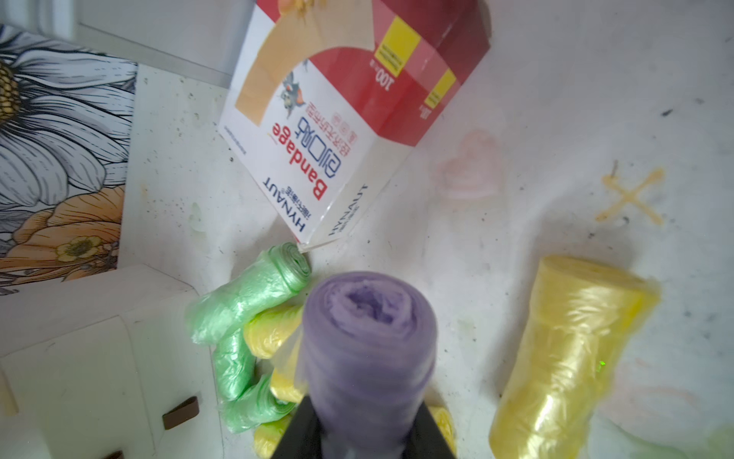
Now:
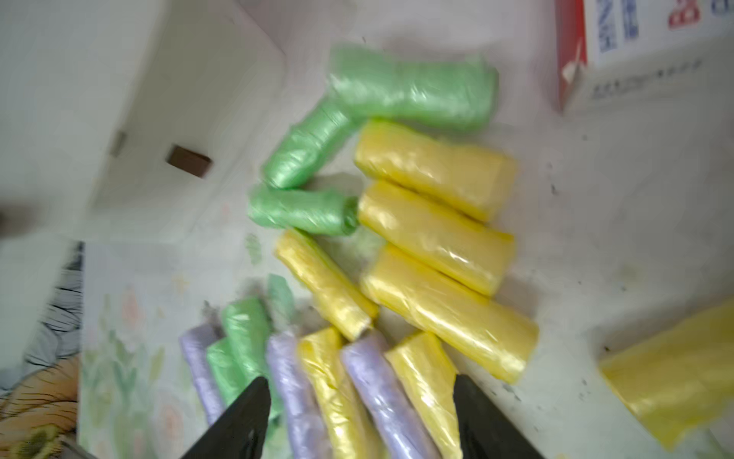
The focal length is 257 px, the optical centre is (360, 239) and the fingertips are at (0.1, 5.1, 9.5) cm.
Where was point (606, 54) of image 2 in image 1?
[304, 232]
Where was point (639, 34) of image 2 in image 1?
[309, 212]
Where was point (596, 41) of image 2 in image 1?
[294, 226]
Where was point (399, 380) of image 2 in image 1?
out of view
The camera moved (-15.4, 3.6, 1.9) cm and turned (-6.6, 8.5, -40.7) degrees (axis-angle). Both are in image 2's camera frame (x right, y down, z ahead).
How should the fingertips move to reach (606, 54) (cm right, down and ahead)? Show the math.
In image 1: (304, 232)
Lens distortion: small
With the camera's turn undone = (304, 232) rotated by (6.6, -8.5, 40.7) degrees = (294, 153)
Shift in x = 294 - 606 = -312 px
Pixels from centre = 294 - 360 = -66 px
Depth = (focal length * move right - pixels from centre * move ahead) / shift = (257 * (-15.4) - (-66) * 1.9) / (-312) = (-3957.8 - (-125.4)) / (-312) = -3832.4 / (-312) = 12.3 cm
Right of the camera ≈ 11.8 cm
Down from the camera ≈ -8.3 cm
Offset = (right, down, depth) - fingertips = (11.8, -8.3, 12.3) - (0.1, 5.1, 9.5) = (11.7, -13.4, 2.8) cm
Is that point where the fingertips would close? no
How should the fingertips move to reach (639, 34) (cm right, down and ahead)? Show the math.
In image 1: (309, 212)
Lens distortion: small
With the camera's turn undone = (309, 212) rotated by (6.6, -8.5, 40.7) degrees = (312, 140)
Shift in x = 312 - 639 = -327 px
Pixels from centre = 312 - 360 = -48 px
Depth = (focal length * move right - pixels from centre * move ahead) / shift = (257 * (-15.4) - (-48) * 1.9) / (-327) = (-3957.8 - (-91.2)) / (-327) = -3866.6 / (-327) = 11.8 cm
Right of the camera ≈ 12.8 cm
Down from the camera ≈ -8.8 cm
Offset = (right, down, depth) - fingertips = (12.8, -8.8, 11.8) - (0.1, 5.1, 9.5) = (12.7, -13.9, 2.3) cm
Is that point where the fingertips would close? no
